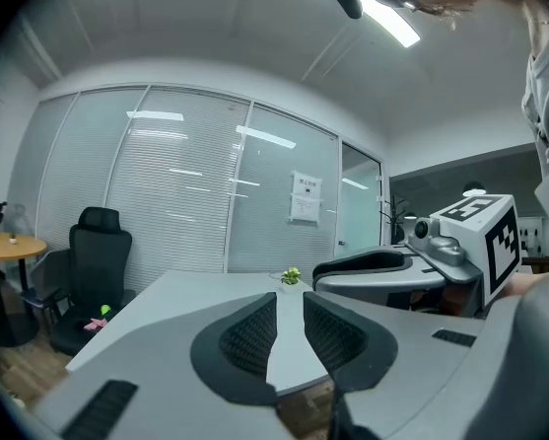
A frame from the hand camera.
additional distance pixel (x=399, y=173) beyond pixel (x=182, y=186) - 0.68 m
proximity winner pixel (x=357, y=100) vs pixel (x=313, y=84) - pixel (x=313, y=84)
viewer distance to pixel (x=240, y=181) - 1.21 m
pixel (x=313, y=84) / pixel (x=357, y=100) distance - 0.83 m
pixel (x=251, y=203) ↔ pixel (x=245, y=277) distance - 0.59 m
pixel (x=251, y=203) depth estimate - 1.24 m
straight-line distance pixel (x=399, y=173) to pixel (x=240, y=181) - 2.23 m
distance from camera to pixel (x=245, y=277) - 1.05 m
